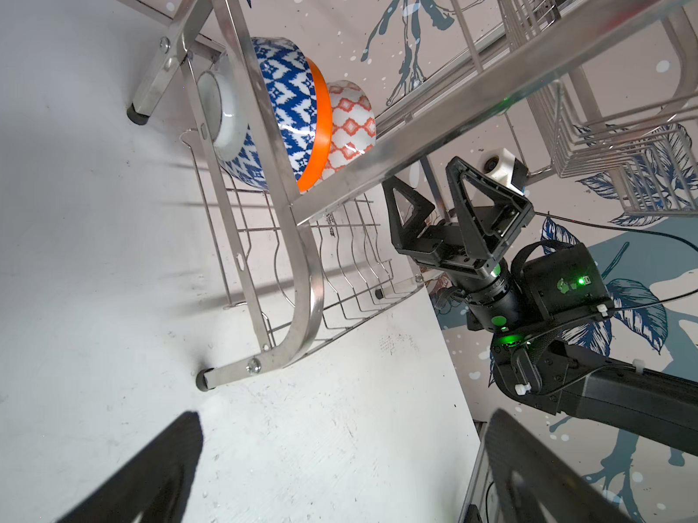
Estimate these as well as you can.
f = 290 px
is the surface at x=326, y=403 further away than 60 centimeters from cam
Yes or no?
no
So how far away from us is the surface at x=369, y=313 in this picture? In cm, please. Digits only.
46.2
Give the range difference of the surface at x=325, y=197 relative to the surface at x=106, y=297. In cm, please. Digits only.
-6.0
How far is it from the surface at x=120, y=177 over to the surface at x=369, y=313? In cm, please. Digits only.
34.5
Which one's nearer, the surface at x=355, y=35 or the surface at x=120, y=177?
surface at x=120, y=177
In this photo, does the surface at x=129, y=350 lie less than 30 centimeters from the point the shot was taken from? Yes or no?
yes
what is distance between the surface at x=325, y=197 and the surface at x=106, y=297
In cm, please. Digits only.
17.8
